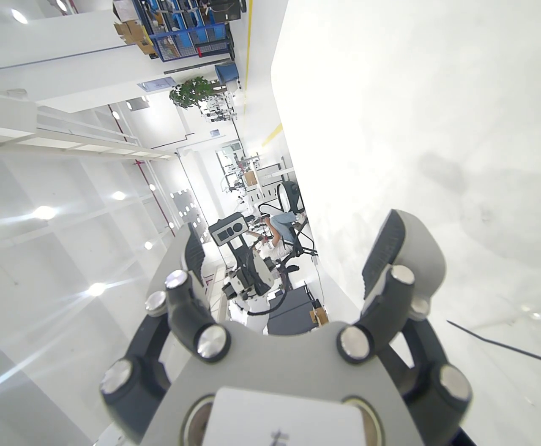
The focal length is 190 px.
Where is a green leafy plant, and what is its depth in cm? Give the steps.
Position in the image: (194, 90)
Edge pixels: (172, 101), (211, 84)
Apparent size = sqrt((211 - 172)**2 + (101 - 84)**2) = 43 px
Physical size ~ 113.0 cm
Depth = focal length * physical size / apparent size = 190 * 113.0 / 43 = 499.3 cm
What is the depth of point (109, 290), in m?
3.94
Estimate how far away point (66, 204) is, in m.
3.81
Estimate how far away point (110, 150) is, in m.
5.02
